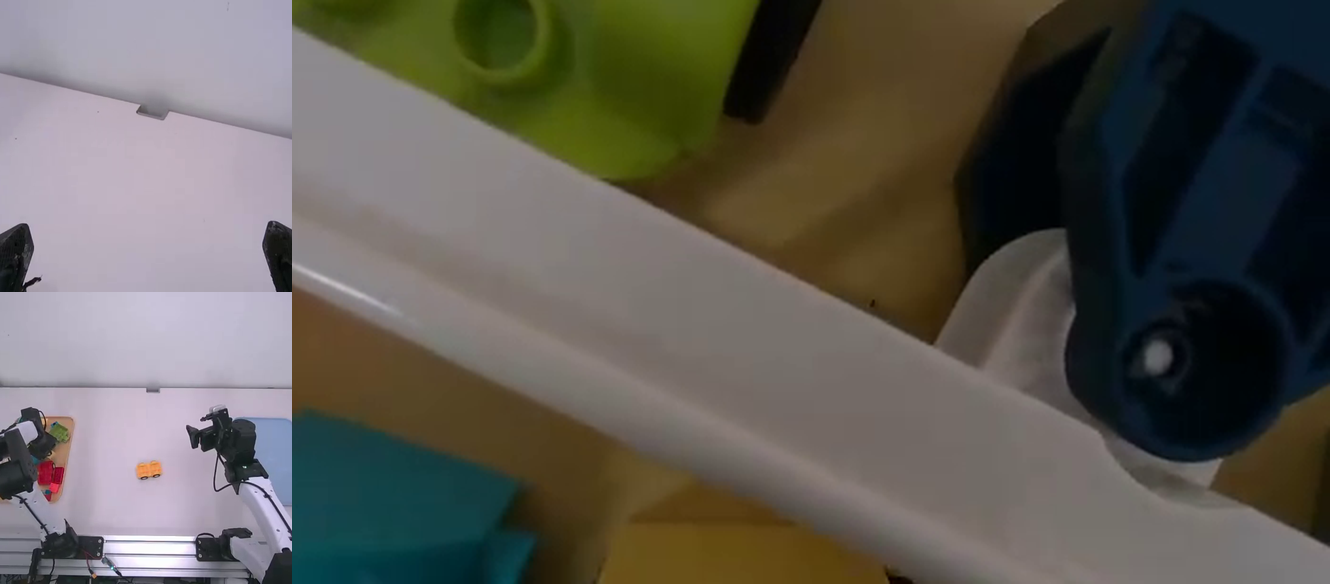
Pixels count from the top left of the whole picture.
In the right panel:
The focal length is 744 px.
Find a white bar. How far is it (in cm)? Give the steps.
Position in the image: (684, 341)
Opposite edges: (651, 454), (749, 255)
Apparent span = √((749 - 651)² + (454 - 255)²) = 222 px
Actual span ≈ 1.6 cm
Depth = focal length × actual span / apparent span = 744 × 1.6 / 222 = 5.4 cm
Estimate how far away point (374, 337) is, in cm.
9.5
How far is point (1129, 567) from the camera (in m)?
0.06
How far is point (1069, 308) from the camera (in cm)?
6.4
